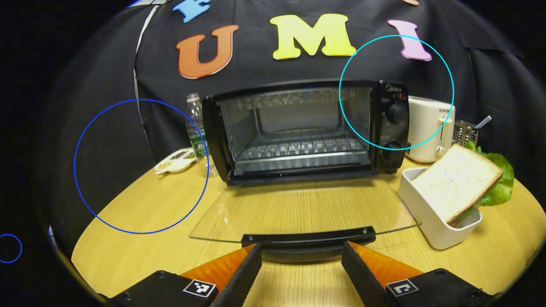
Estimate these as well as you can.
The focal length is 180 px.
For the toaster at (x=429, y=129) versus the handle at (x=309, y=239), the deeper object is the toaster.
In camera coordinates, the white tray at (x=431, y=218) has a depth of 12.5 centimetres.
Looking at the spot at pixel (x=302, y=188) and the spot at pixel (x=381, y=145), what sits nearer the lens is the spot at pixel (x=381, y=145).
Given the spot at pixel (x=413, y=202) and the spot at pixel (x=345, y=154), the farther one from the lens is the spot at pixel (x=345, y=154).
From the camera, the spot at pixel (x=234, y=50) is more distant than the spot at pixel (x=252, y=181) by 34.0 centimetres.
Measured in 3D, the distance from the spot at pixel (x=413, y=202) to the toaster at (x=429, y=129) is 20.3 centimetres.
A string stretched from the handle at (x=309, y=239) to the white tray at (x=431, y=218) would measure 14.3 centimetres.
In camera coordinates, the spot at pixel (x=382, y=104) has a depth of 22.2 centimetres.
